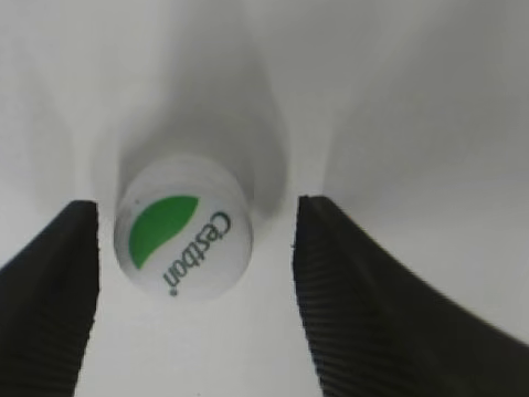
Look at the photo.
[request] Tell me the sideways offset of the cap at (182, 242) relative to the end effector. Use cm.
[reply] 0.4 left
